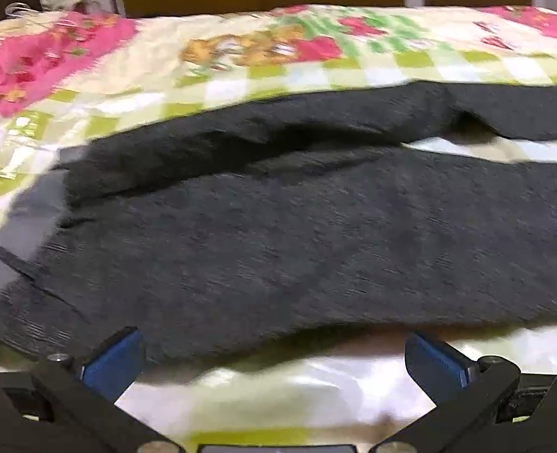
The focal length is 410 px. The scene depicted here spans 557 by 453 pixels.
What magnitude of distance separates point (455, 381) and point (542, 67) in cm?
63.0

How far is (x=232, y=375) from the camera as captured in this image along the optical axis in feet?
0.60

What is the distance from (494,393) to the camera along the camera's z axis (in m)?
0.07

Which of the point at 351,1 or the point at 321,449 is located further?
the point at 351,1

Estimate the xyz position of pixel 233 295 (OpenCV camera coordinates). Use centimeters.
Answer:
(-2.4, 3.6, 21.1)

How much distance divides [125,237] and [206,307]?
110mm

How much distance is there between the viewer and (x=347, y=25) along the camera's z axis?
0.83 metres

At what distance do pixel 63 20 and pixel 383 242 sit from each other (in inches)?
50.31

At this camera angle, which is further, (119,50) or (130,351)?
(119,50)

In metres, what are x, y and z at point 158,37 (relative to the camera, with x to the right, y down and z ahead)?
(-0.327, -0.519, 0.999)

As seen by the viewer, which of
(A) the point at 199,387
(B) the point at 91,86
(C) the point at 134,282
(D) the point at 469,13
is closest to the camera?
(A) the point at 199,387

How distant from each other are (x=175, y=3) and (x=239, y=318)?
7.868 feet

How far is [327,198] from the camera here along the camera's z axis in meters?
0.26

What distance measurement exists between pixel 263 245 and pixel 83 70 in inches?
30.74

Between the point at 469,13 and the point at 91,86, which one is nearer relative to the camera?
the point at 91,86

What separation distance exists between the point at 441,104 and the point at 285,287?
9.81 inches

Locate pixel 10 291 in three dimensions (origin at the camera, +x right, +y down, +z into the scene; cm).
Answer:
(-17.9, 4.2, 22.8)

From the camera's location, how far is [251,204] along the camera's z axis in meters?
0.25

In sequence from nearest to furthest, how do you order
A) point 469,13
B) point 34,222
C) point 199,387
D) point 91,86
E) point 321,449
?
point 321,449 < point 199,387 < point 34,222 < point 91,86 < point 469,13

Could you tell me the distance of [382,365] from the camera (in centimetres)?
17.6

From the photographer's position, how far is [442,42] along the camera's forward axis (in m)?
0.65

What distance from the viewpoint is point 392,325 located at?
18.8 cm

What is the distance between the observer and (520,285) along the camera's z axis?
182mm
